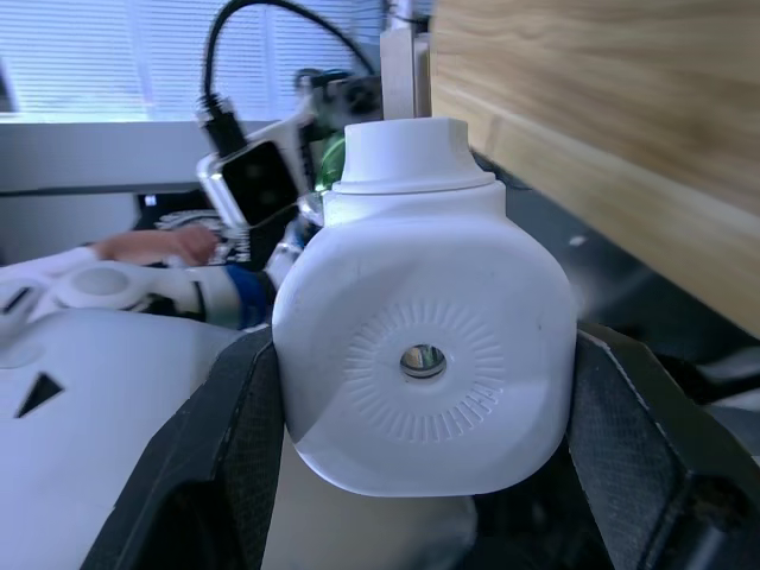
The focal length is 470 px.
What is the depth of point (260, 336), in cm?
9.1
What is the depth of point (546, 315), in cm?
8.2
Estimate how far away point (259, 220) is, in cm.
27.6
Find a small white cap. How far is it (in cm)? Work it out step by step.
Location: (405, 154)
Opposite edges: (409, 118), (415, 192)
Size in the image = √((415 - 409)² + (192 - 118)²) = 74 px
Physical size ≈ 1.3 cm
Depth = focal length × physical size / size in the image = 470 × 1.3 / 74 = 8.3 cm
